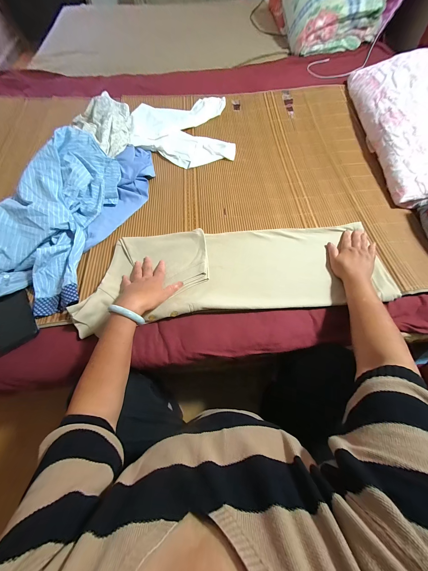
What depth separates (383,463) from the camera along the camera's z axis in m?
0.196

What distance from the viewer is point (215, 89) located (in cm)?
96.4

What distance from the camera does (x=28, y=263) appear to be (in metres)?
0.499

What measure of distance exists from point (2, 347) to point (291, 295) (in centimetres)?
65.0

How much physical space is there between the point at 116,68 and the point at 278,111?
3.169 feet

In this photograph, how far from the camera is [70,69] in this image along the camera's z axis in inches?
40.84

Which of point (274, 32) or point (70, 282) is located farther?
point (274, 32)

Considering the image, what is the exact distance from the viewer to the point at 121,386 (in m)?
0.367

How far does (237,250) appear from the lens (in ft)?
1.749

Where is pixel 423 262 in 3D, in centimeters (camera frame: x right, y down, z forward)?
(53.6, -5.9, 50.5)

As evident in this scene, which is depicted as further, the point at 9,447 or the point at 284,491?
the point at 9,447

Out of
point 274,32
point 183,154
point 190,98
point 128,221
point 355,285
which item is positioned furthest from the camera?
point 274,32

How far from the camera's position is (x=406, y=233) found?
55.7 cm

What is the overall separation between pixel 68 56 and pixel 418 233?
1733 millimetres

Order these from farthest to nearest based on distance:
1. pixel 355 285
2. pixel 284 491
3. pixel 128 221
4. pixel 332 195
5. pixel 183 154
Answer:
pixel 183 154 → pixel 332 195 → pixel 128 221 → pixel 355 285 → pixel 284 491

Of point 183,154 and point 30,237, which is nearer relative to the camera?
point 30,237

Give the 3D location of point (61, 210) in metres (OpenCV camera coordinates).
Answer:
(-0.388, -0.191, 0.503)

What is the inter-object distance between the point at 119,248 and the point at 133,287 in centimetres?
15.7

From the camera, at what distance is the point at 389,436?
21.7 centimetres

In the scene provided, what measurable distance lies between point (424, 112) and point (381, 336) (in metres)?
0.785

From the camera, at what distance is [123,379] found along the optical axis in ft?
1.218

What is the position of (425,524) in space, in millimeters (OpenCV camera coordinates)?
(158, 178, 147)

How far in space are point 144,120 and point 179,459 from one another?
3.370 feet
